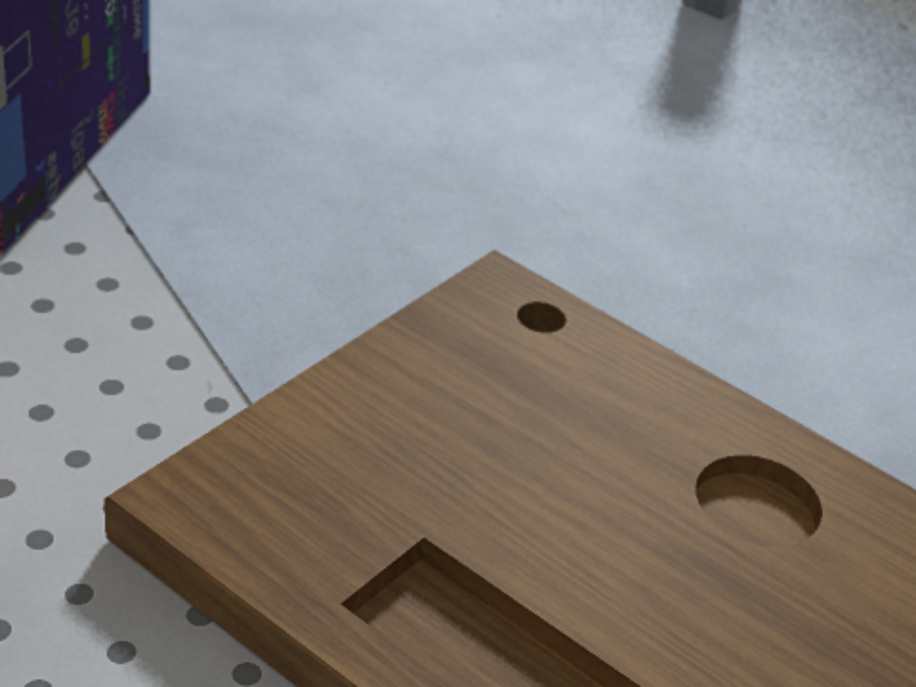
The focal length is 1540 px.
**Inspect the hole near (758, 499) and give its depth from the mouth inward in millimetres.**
5 millimeters

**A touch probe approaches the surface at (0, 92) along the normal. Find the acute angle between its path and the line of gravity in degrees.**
90 degrees

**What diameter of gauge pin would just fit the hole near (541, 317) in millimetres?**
10 millimeters

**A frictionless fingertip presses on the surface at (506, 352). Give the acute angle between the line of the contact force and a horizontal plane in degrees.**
90 degrees

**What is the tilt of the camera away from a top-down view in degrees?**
51 degrees

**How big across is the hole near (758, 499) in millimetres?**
24 millimeters

